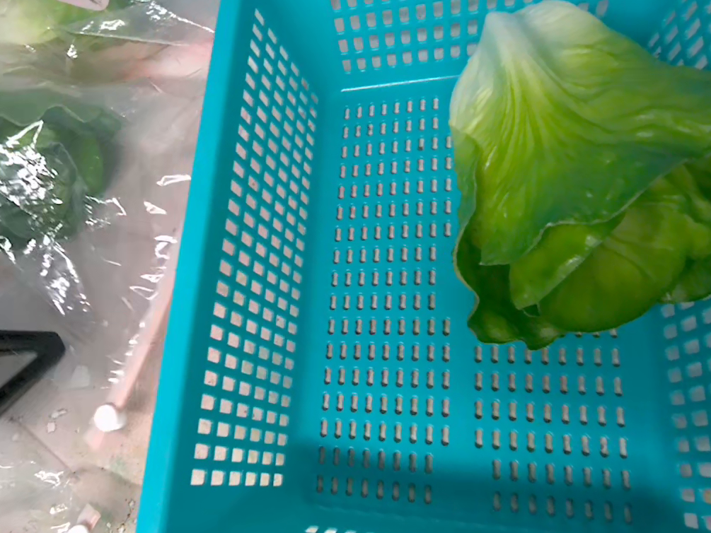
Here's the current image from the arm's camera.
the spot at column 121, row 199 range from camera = 37.9 cm
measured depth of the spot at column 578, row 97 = 21.8 cm
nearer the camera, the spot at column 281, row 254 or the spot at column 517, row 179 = The spot at column 517, row 179
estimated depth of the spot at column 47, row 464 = 30.9 cm
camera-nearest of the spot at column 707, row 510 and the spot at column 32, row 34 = The spot at column 707, row 510
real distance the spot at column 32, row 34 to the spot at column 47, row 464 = 29.2 cm
